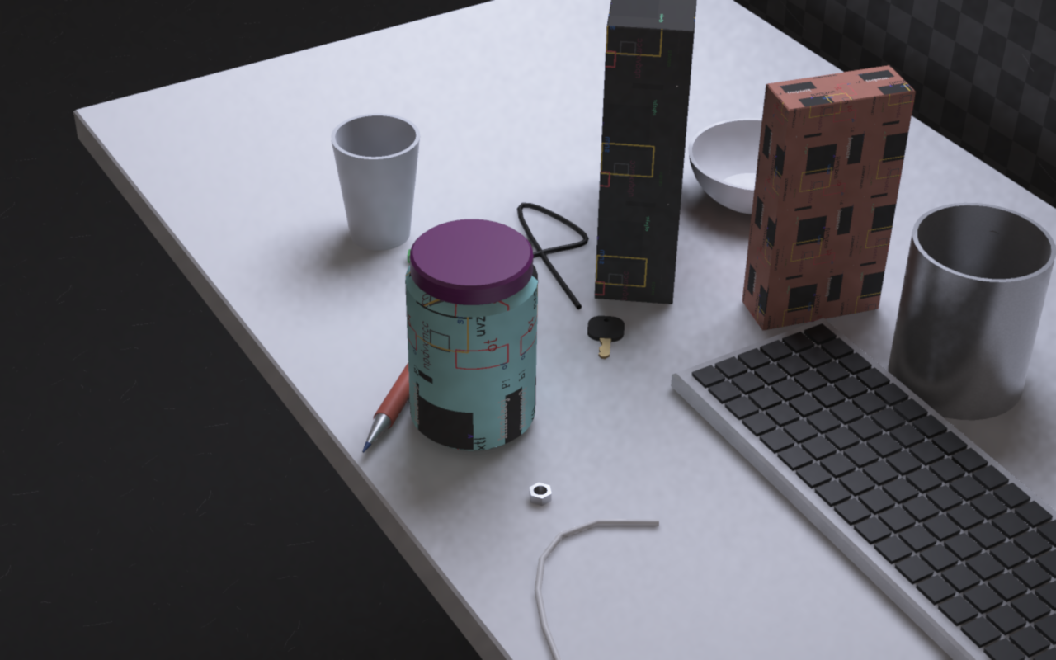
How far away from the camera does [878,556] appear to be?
1.016 metres

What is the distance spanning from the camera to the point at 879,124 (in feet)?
3.727

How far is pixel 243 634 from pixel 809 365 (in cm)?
98.4

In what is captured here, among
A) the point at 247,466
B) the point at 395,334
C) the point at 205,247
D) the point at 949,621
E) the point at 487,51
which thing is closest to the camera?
the point at 949,621

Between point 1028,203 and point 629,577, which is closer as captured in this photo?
point 629,577

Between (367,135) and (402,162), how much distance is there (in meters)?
0.059

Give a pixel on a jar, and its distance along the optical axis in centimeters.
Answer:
(472, 333), 104.3 centimeters

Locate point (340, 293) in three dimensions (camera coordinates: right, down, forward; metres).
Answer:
(-0.137, -0.027, 1.245)

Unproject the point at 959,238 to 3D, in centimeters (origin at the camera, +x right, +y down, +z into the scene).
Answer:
(29.3, -6.2, 115.7)

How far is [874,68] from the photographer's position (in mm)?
1152

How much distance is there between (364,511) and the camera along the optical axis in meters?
2.099

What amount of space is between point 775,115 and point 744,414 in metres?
0.199

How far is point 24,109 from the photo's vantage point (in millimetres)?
2870

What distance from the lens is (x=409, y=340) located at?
3.549 feet

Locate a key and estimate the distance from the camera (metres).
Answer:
(605, 332), 1.206 metres

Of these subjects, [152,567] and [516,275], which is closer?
[516,275]

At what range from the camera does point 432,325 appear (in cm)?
104.8

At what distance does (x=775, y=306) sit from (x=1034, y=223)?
18.6 centimetres

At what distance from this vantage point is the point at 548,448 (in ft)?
3.646
